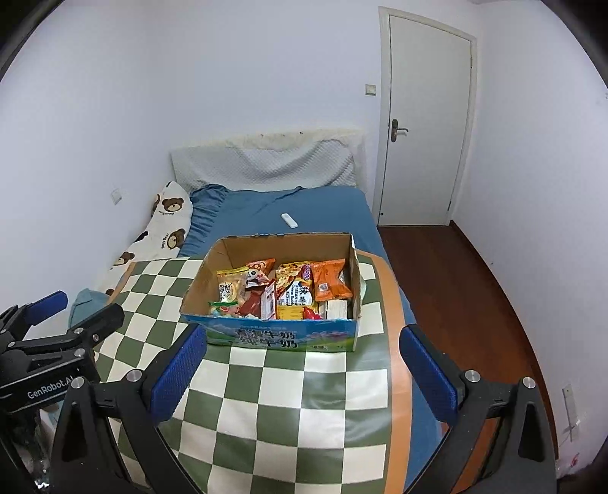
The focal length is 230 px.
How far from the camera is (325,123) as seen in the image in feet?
5.01

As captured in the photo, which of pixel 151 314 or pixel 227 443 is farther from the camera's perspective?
pixel 151 314

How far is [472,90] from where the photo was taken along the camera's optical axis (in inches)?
46.24

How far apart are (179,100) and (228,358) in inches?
71.97

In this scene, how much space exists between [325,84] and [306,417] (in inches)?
70.85

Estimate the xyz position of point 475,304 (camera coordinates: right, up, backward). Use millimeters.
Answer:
(1299, -352, -1406)

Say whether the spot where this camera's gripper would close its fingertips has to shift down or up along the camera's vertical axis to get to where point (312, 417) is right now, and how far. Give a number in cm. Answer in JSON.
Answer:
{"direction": "down", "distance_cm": 24.0}

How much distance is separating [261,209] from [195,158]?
726 millimetres

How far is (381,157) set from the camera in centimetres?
169.9

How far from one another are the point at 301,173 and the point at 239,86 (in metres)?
0.83

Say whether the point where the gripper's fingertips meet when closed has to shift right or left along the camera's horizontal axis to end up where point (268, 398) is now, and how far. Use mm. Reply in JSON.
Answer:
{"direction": "left", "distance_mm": 66}

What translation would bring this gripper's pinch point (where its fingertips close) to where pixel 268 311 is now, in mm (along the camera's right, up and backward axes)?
(-73, -72, -336)

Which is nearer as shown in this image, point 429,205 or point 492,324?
point 492,324

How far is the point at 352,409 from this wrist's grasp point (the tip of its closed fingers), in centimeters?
32.4

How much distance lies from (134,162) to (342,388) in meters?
1.65

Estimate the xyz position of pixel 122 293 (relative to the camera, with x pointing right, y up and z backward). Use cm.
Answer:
(-57.2, -11.4, -57.3)

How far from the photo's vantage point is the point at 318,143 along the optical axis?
1.56 metres

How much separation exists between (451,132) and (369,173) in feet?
2.79

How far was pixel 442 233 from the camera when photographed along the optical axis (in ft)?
6.71

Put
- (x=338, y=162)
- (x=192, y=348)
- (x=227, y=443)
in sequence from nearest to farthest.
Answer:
(x=192, y=348) < (x=227, y=443) < (x=338, y=162)

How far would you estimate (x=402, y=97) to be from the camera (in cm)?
135.2

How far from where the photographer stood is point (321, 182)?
5.675 ft

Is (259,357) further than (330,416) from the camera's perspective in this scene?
Yes

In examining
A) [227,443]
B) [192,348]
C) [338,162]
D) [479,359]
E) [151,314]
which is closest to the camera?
[192,348]

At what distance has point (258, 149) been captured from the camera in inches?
62.55

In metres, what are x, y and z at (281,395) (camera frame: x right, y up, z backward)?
(-0.041, -0.249, -0.371)

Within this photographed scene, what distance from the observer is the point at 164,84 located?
1.18 metres
